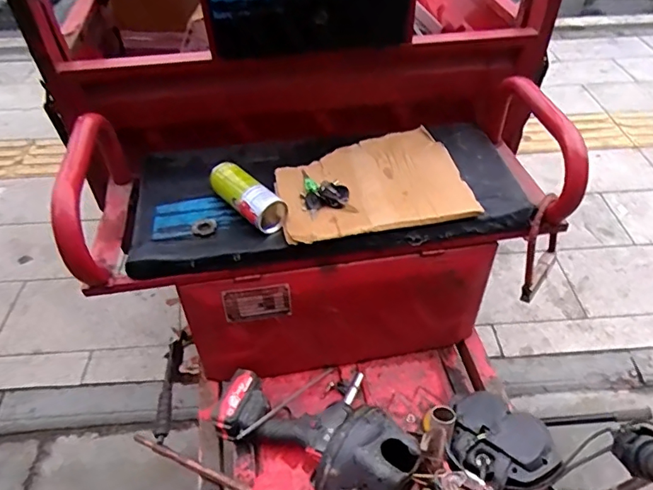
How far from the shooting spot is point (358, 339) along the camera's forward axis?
0.974 m

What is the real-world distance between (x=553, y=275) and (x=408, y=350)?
0.664m

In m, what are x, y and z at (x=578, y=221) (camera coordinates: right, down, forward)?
(0.820, -0.075, 1.596)

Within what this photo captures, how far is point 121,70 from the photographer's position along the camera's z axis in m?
0.806

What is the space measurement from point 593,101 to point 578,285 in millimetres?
922

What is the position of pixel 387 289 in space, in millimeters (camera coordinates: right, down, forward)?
(111, 80, 892)

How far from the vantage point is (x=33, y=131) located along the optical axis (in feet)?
6.058

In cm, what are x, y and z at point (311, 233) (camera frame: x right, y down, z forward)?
(-2.3, -1.9, 80.5)

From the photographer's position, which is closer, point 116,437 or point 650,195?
point 116,437

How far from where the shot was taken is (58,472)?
1.158m

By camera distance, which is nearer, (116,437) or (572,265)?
(116,437)

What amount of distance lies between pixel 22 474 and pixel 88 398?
0.655 ft

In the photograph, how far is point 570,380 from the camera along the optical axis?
4.174 ft

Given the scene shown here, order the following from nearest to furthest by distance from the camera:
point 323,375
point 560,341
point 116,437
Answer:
point 323,375
point 116,437
point 560,341

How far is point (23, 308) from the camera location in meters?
1.381

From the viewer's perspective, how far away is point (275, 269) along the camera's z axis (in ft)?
2.713

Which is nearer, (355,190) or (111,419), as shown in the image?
(355,190)

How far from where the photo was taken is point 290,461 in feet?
2.938

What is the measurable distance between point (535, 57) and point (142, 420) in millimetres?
1188

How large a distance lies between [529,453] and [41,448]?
106.2 cm

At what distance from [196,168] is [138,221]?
0.143m

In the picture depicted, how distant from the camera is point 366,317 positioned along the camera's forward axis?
0.933m

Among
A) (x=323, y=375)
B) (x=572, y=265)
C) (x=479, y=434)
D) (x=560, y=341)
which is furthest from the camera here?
(x=572, y=265)
